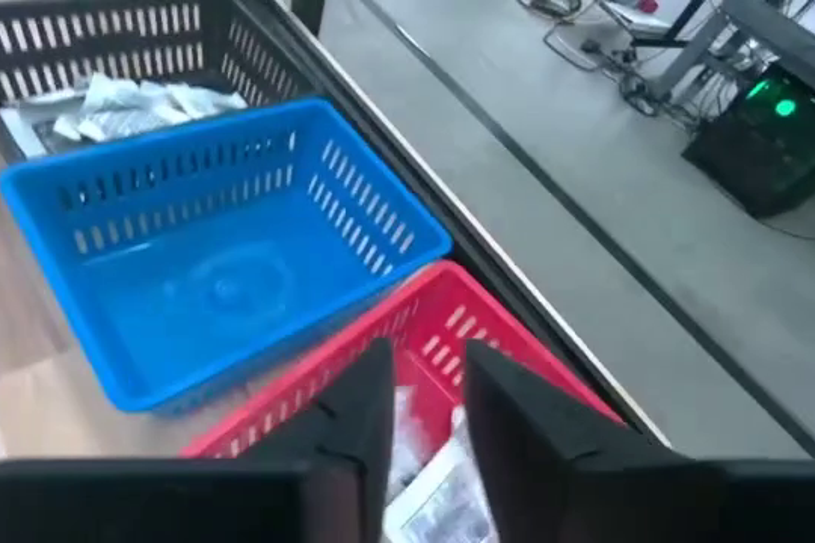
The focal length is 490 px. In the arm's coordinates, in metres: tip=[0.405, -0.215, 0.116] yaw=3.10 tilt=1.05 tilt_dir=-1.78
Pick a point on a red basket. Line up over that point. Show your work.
Red basket: pixel (439, 311)
Spot straight below the gripper: (324, 496)
Offset right in the image ≈ 0.043 m
Offset up in the image ≈ 0.077 m
Image right, in the arm's axes = (cos(yaw), sin(yaw)) = (cos(3.10), sin(3.10)) = (-0.999, 0.042)
Image up, in the arm's axes = (-sin(yaw), cos(yaw)) = (-0.042, -0.999)
Move = offset right * image right + offset up * image up = 0.043 * (-0.999, 0.042) + 0.077 * (-0.042, -0.999) = (-0.046, -0.075) m
Goal = tip + move = (0.405, -0.215) + (-0.046, -0.075) = (0.359, -0.290) m
Distance to move = sqrt((-0.046)^2 + (-0.075)^2) = 0.088 m
Lined up to begin with (within 0.02 m)? 0.088 >= 0.02, so no
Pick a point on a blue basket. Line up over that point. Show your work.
Blue basket: pixel (222, 231)
Spot straight below the gripper: (324, 496)
Offset right in the image ≈ -0.066 m
Offset up in the image ≈ 0.129 m
Image right, in the arm's axes = (cos(yaw), sin(yaw)) = (cos(3.10), sin(3.10)) = (-0.999, 0.042)
Image up, in the arm's axes = (-sin(yaw), cos(yaw)) = (-0.042, -0.999)
Move = offset right * image right + offset up * image up = -0.066 * (-0.999, 0.042) + 0.129 * (-0.042, -0.999) = (0.061, -0.132) m
Goal = tip + move = (0.405, -0.215) + (0.061, -0.132) = (0.466, -0.347) m
Distance to move = sqrt(0.061^2 + (-0.132)^2) = 0.145 m
Lined up to begin with (within 0.02 m)? 0.145 >= 0.02, so no
